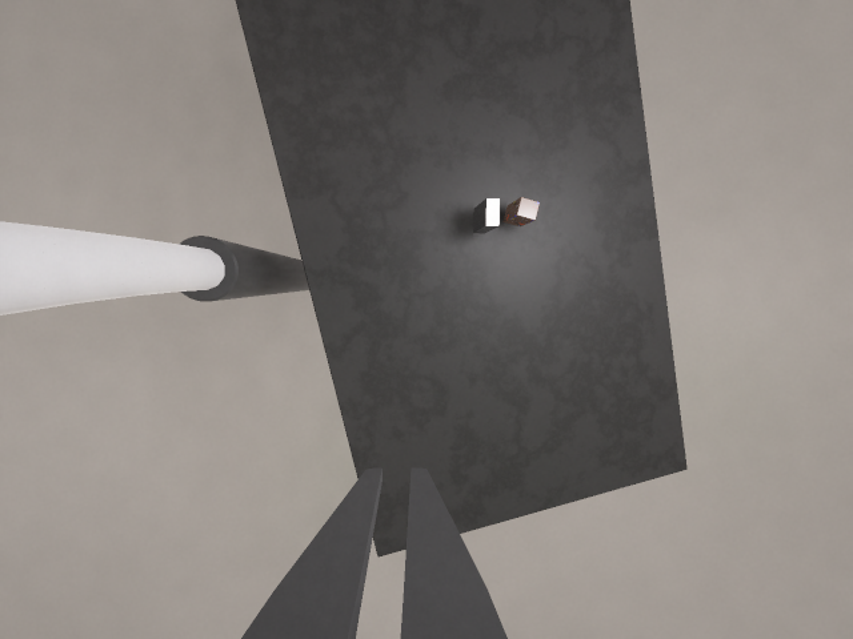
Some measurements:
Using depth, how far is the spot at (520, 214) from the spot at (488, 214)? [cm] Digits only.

5.1

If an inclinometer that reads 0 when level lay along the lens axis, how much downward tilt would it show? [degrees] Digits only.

81

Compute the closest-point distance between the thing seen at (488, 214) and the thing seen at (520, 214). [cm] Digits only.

2.9

